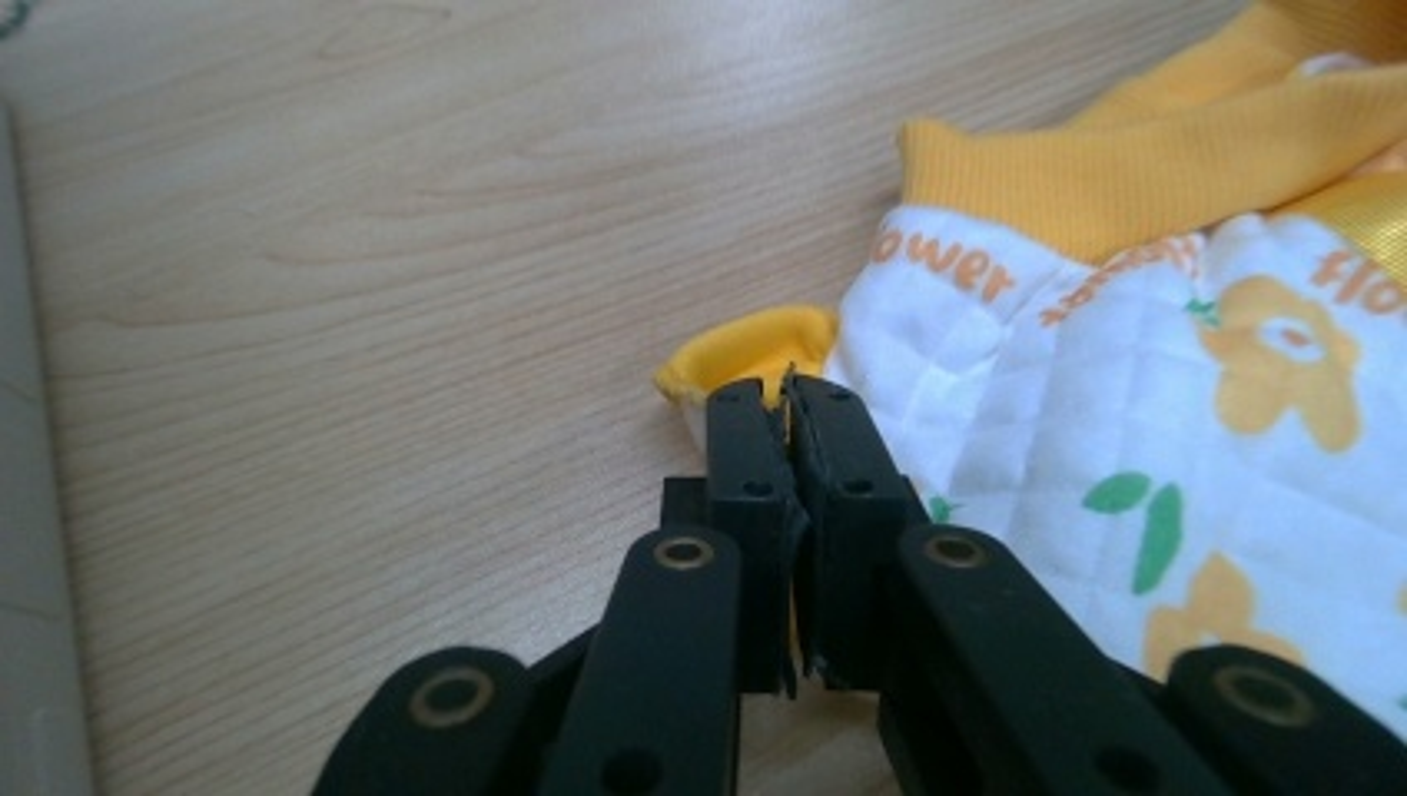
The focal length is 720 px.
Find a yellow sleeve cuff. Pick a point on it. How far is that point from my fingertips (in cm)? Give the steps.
Where the fingertips would meet: at (765, 446), depth ≈ 11.4 cm
Yellow sleeve cuff: at (741, 353), depth ≈ 10.0 cm
Forward = object depth - fingertip depth = 10.0 - 11.4 = -1.4 cm
Right of the fingertips ≈ -0.4 cm
Down from the fingertips ≈ -1.4 cm
Distance = sqrt(forward^2 + right^2 + down^2) = sqrt((-1.4)^2 + (-0.4)^2 + (-1.4)^2) = 2.0 cm
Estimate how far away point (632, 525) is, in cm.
11.5
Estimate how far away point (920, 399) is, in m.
0.10
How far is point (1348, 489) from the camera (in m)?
0.09
